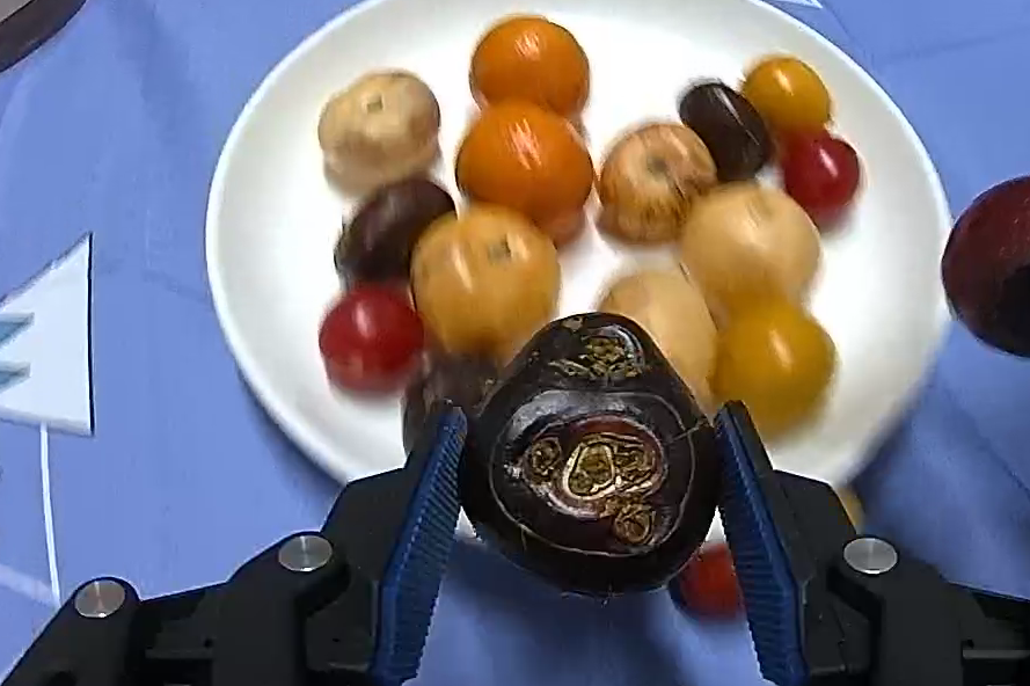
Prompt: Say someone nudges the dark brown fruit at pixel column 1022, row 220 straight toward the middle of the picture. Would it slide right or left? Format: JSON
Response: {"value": "left"}

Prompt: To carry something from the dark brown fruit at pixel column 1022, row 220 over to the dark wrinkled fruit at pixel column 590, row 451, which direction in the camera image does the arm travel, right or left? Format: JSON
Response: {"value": "left"}

